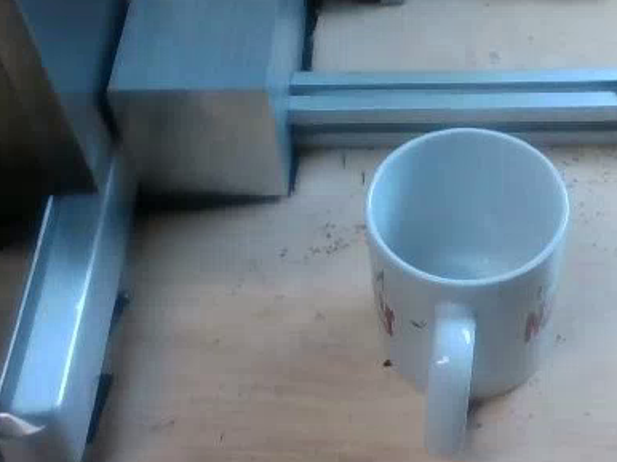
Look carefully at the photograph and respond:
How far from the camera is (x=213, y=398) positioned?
454 mm

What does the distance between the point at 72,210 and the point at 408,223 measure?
6.16 inches

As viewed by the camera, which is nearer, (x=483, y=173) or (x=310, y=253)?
(x=483, y=173)

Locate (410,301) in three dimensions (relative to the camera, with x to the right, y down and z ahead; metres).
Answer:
(0.040, 0.028, 0.384)

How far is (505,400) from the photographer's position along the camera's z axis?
0.43 metres

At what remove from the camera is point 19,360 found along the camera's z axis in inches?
16.22

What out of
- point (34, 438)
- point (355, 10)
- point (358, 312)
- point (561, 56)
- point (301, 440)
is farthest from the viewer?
point (355, 10)

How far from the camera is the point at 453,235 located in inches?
17.86

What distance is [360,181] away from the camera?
20.65 inches

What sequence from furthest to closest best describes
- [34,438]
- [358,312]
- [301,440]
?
[358,312], [301,440], [34,438]

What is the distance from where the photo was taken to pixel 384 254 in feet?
1.24

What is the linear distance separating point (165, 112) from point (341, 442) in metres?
0.18

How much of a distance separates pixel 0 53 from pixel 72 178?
0.07 m

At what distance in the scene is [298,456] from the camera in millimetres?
431

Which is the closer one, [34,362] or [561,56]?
[34,362]

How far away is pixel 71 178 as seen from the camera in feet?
1.52

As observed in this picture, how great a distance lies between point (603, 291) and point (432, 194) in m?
0.10

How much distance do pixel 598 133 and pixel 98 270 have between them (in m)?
0.26

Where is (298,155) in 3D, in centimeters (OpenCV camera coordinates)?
(-0.6, -4.1, 54.0)

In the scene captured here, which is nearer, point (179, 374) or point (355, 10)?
point (179, 374)

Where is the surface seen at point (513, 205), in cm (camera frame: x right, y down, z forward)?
(8.9, -1.1, 42.1)

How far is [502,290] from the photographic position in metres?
0.37

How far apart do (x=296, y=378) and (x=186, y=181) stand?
0.13 m
